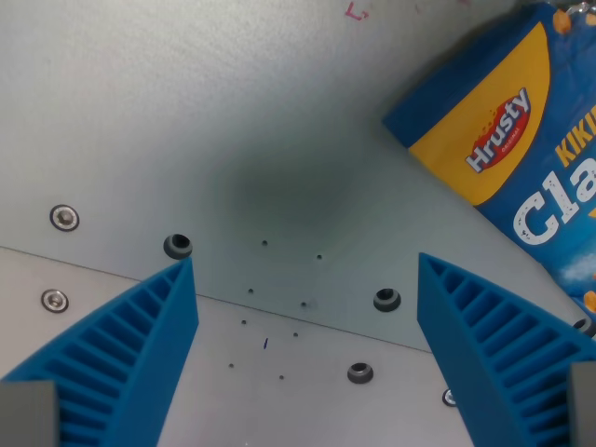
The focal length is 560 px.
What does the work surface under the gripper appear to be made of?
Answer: Smooth metal, by the look of it
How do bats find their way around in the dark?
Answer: Many bats make high-pitched calls and listen for the echoes.
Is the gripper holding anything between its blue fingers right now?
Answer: No, nothing
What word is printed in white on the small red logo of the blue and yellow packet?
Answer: Hrusty
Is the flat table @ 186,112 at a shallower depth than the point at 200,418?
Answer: Yes
